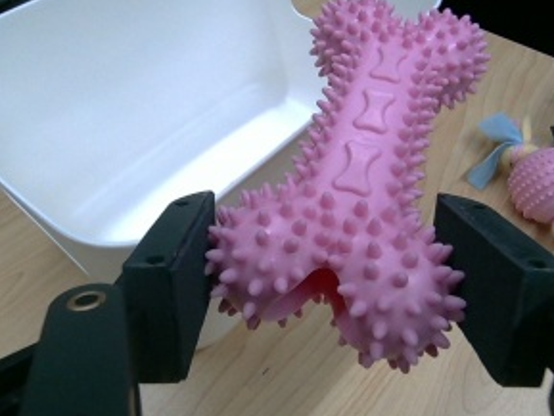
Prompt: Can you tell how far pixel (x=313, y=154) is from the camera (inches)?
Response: Approximately 3.7 inches.

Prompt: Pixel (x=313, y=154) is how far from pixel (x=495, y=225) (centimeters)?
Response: approx 4.0 centimeters

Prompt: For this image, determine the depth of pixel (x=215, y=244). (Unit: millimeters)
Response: Roughly 90 millimeters from the viewpoint.

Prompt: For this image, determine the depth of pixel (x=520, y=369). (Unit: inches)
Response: Roughly 2.9 inches from the viewpoint.

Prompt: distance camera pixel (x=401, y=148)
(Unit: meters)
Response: About 0.091 meters.

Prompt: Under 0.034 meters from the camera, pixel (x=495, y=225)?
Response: nope

